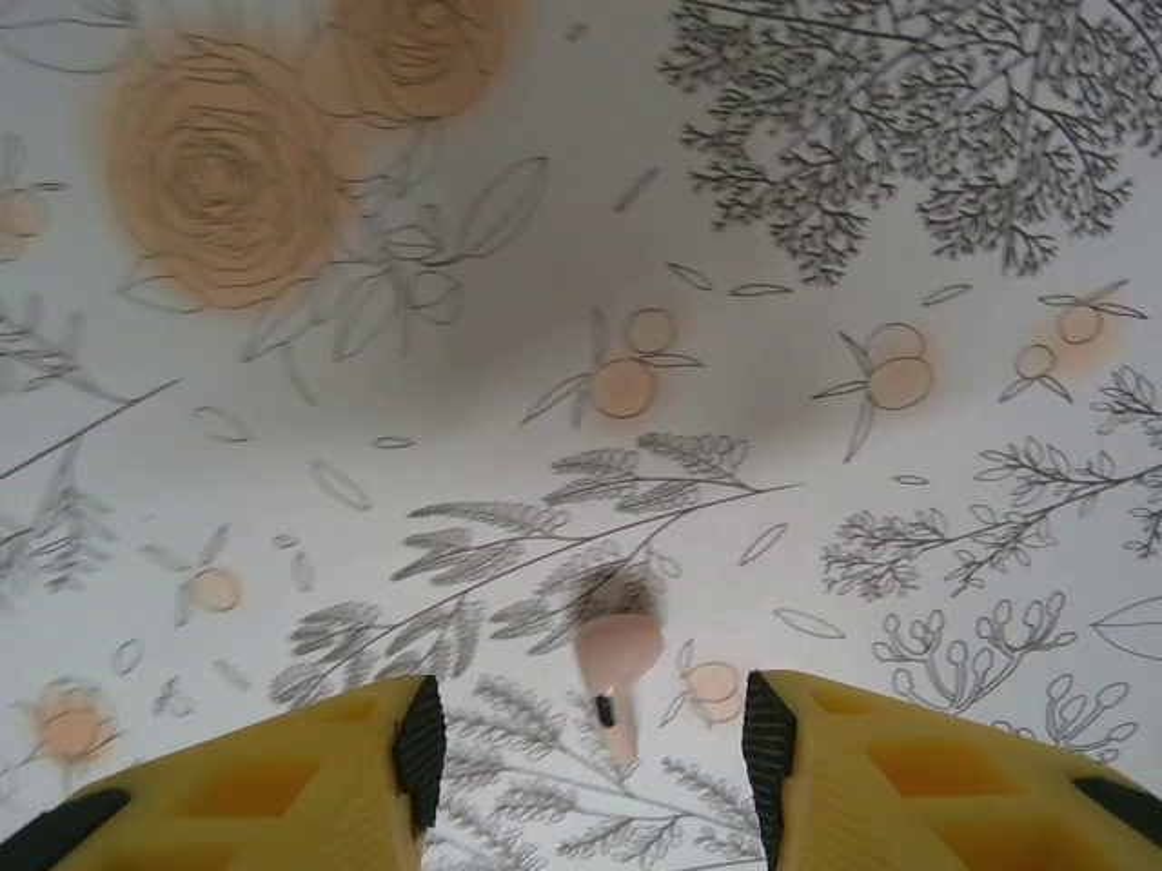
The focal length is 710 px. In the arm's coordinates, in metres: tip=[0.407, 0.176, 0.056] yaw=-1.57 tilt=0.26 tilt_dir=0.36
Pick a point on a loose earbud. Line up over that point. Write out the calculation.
Loose earbud: at (618, 657)
Where the gripper would land: (612, 581)
Gap right in the picture ≈ 0.001 m
Gap up in the picture ≈ -0.013 m
Picture right, in the arm's axes = (cos(yaw), sin(yaw)) = (cos(-1.57), sin(-1.57)) = (0.001, -1.000)
Picture up, in the arm's axes = (-sin(yaw), cos(yaw)) = (1.000, 0.001)
Move = gap right · picture right + gap up · picture up = 0.001 · (0.001, -1.000) + (-0.013) · (1.000, 0.001) = (-0.013, -0.001) m
New position = tip + move = (0.407, 0.176) + (-0.013, -0.001) = (0.394, 0.175) m
Distance to move = √((-0.013)² + (-0.001)²) = 0.013 m
Lined up before moving (within 0.02 m)? 0.013 < 0.02, so yes
